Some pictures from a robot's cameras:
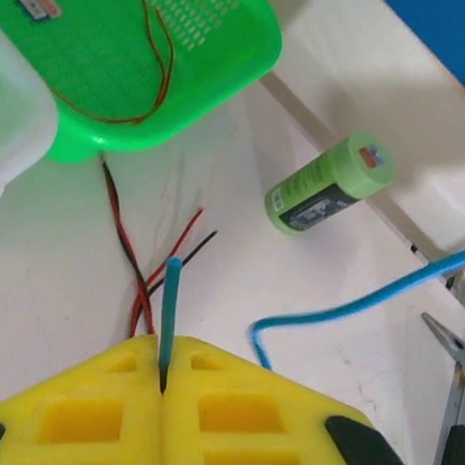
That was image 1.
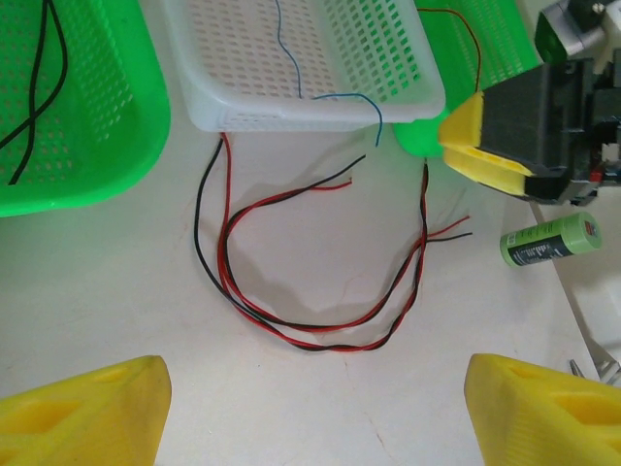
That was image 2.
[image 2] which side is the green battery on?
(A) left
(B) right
(B) right
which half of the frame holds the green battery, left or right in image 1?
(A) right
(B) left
(A) right
